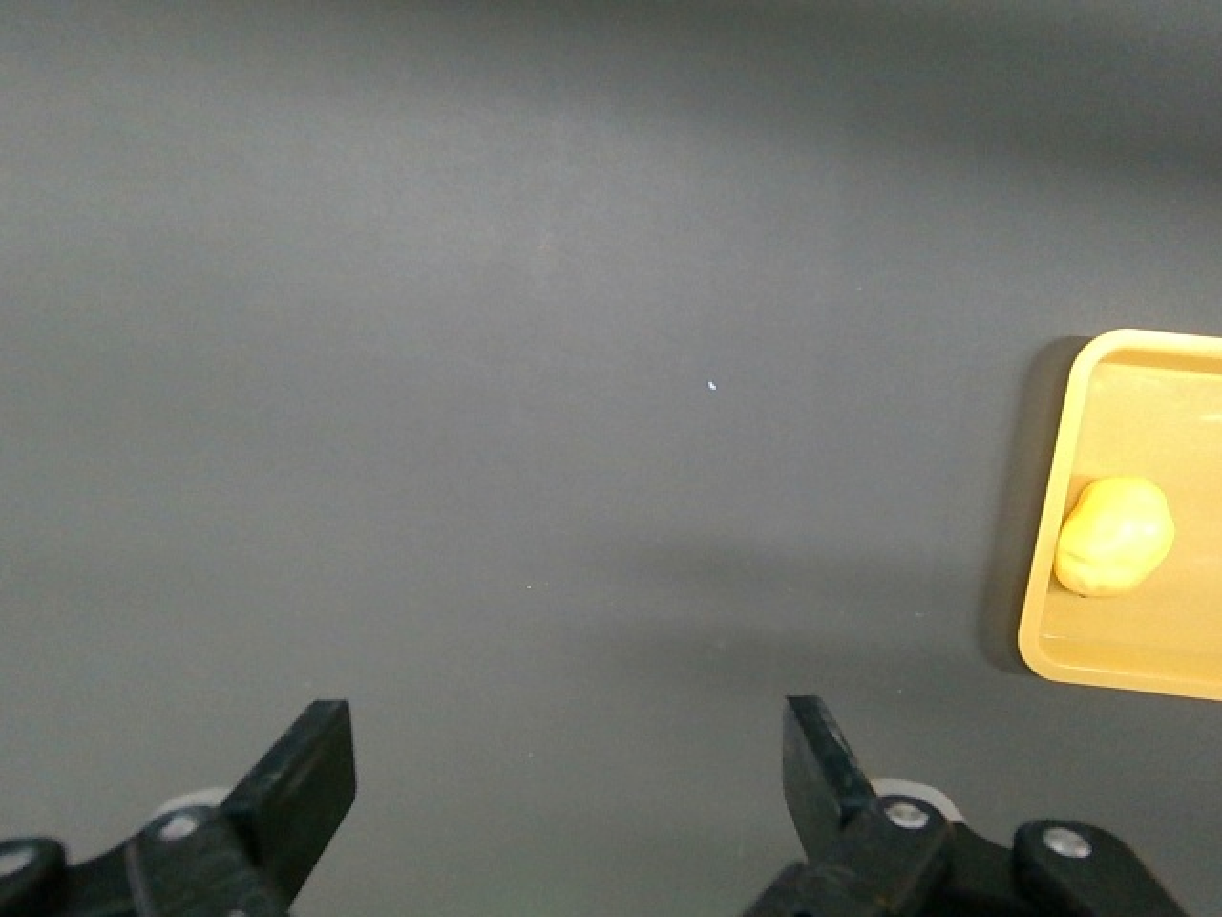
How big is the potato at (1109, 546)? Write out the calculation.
Real size ≈ 9.3 cm
Edge pixels: (1080, 595), (1150, 481)
Size in the image = sqrt((1150 - 1080)^2 + (595 - 481)^2) = 134 px
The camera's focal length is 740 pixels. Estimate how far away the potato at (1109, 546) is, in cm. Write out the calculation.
Distance from the camera = focal length * real size / size in the image = 740 * 9.3 / 134 = 51.4 cm
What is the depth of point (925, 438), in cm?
56.0
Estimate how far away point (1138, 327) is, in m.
0.540
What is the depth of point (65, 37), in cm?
54.8
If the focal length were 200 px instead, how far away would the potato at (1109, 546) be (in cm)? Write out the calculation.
Distance from the camera = focal length * real size / size in the image = 200 * 9.3 / 134 = 13.9 cm
